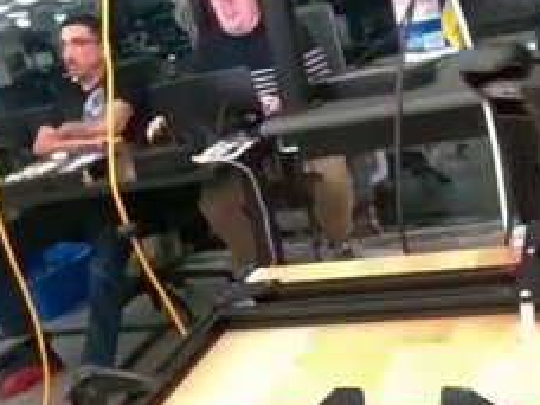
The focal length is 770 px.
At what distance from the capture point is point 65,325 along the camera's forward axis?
3.182m

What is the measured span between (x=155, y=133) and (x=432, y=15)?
121.1cm

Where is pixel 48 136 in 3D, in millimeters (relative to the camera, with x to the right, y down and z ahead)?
(-804, -233, 2889)

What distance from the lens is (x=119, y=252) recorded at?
2.611 metres

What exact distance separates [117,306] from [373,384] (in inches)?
83.13

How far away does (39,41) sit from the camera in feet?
12.443

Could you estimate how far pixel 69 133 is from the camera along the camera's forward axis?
2.843 m

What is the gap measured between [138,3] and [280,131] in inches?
108.33

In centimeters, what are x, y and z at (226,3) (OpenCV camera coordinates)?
(-13.7, -63.2, 256.8)

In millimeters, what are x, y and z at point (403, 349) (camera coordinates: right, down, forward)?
(118, 130, 661)

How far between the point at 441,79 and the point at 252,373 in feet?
1.936

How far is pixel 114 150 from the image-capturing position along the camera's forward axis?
91.17 inches

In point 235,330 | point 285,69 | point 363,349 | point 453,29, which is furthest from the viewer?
point 453,29

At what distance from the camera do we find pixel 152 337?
301.9cm

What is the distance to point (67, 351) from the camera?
2.972 metres

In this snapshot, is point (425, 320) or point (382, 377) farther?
point (425, 320)

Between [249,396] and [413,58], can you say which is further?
[413,58]

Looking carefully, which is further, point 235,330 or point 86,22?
point 86,22

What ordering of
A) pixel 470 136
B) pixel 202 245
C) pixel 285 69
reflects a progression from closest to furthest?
pixel 470 136 → pixel 285 69 → pixel 202 245

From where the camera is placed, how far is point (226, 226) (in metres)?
3.051

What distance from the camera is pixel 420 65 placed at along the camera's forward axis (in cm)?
115.4

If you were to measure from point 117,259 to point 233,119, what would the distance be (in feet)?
2.244

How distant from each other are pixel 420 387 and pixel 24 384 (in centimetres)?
255.4
